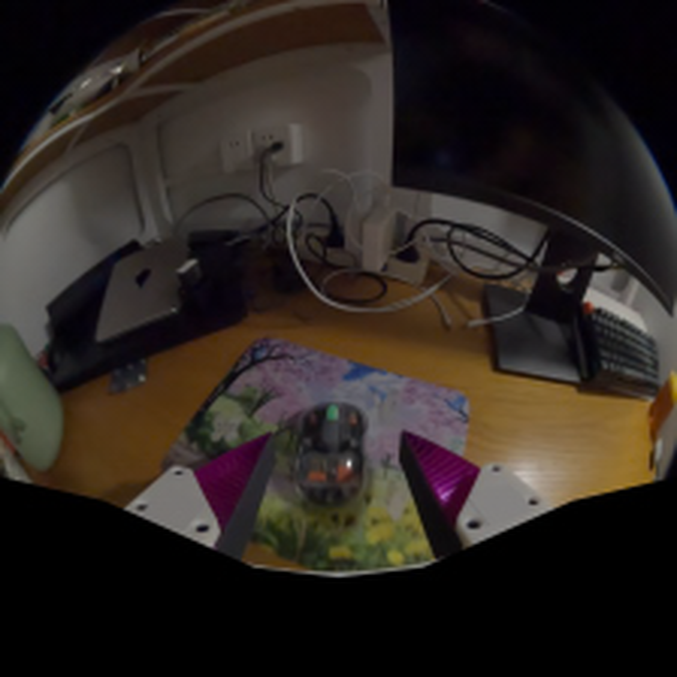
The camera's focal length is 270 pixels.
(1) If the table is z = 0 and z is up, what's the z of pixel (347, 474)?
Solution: roughly 37 millimetres
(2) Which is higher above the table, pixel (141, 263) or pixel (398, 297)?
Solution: pixel (141, 263)
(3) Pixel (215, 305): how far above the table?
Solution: roughly 25 millimetres
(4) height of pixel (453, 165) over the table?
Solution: roughly 212 millimetres
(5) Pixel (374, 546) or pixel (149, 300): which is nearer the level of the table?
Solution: pixel (374, 546)
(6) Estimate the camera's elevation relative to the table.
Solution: roughly 233 millimetres
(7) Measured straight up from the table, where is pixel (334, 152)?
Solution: roughly 191 millimetres
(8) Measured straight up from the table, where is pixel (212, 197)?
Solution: roughly 110 millimetres
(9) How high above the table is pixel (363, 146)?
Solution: roughly 204 millimetres
